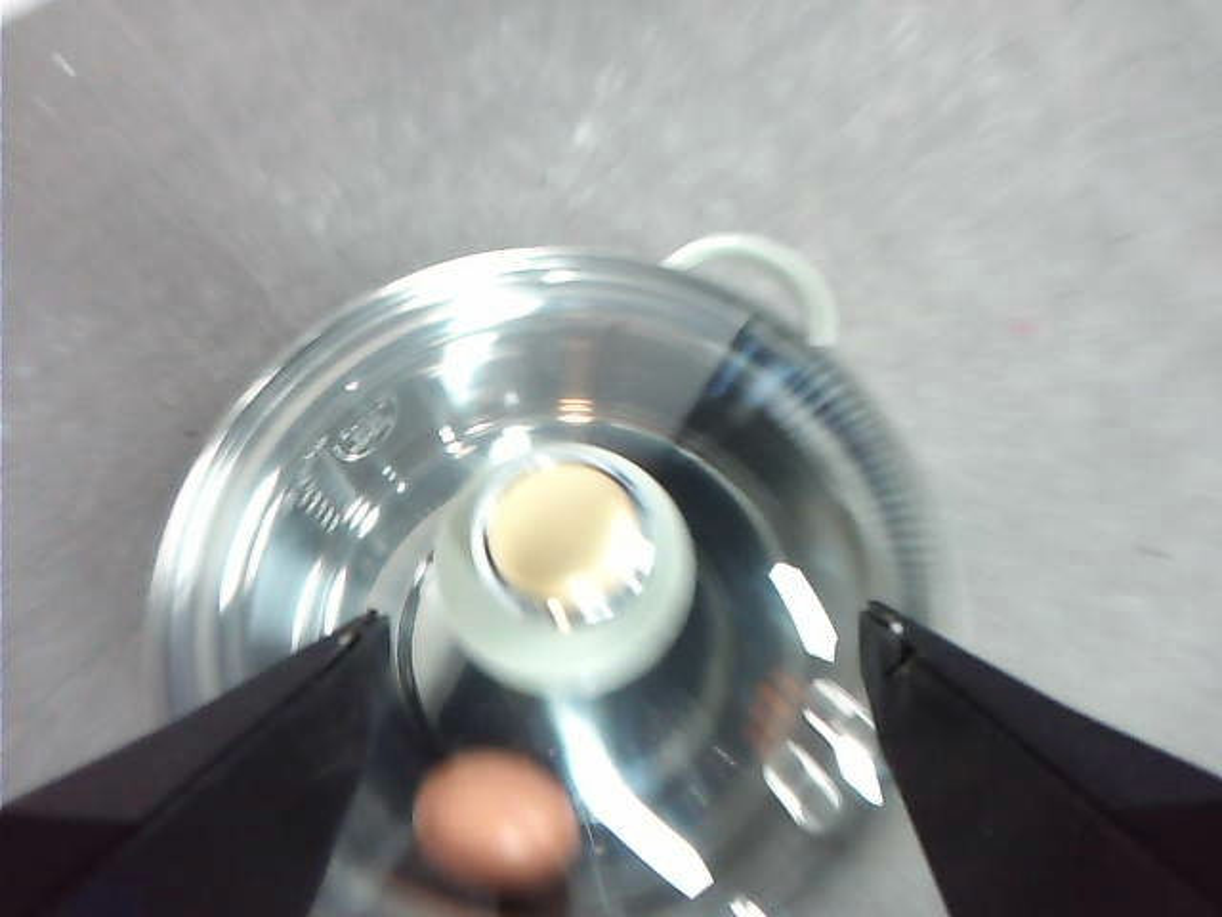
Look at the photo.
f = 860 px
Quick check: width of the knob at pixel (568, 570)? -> ~7.2 centimetres
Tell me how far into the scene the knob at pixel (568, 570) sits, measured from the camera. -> ~21.5 centimetres
